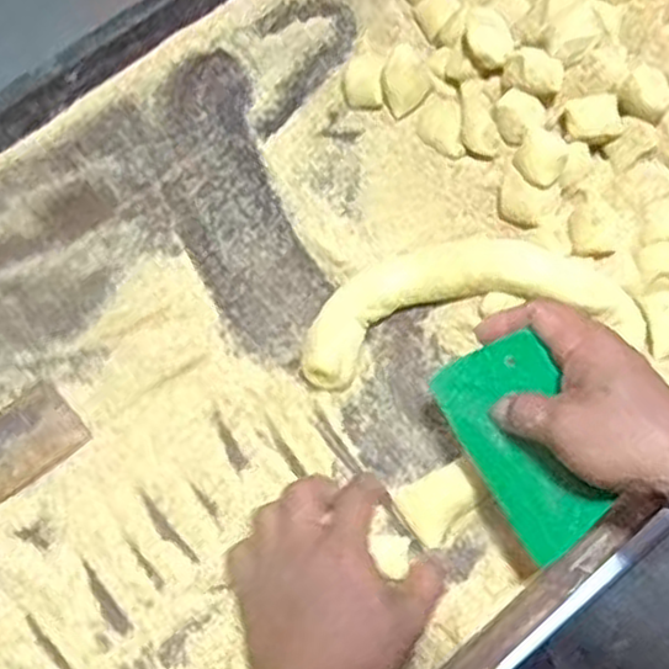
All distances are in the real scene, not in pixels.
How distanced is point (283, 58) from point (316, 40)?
31mm

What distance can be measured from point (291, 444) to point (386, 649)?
0.183 m

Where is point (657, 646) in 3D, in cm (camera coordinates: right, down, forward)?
(50.1, 48.3, 128.1)

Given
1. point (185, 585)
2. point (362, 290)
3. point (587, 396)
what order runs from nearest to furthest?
point (587, 396), point (185, 585), point (362, 290)

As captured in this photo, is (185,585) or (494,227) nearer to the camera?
(185,585)

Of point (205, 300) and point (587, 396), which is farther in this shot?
point (205, 300)

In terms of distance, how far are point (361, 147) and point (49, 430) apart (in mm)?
313

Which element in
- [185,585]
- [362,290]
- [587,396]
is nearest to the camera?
[587,396]

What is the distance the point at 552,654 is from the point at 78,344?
99.7 centimetres

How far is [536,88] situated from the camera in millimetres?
641

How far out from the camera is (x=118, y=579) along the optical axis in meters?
0.543

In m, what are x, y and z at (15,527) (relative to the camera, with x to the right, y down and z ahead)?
(-0.208, 0.127, 0.557)

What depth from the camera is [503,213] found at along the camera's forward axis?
643mm

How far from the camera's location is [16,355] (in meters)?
0.612

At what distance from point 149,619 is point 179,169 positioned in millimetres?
335

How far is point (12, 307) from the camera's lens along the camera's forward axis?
626mm

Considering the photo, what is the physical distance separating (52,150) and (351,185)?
0.740 ft

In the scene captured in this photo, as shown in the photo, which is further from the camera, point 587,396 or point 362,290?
point 362,290

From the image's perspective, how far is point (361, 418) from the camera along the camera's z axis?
0.602 m

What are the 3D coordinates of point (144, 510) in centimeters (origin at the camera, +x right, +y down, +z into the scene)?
(-12.5, 11.8, 56.4)

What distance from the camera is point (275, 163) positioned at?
2.257ft

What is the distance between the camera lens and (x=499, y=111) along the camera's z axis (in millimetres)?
637

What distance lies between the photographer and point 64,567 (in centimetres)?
54.3
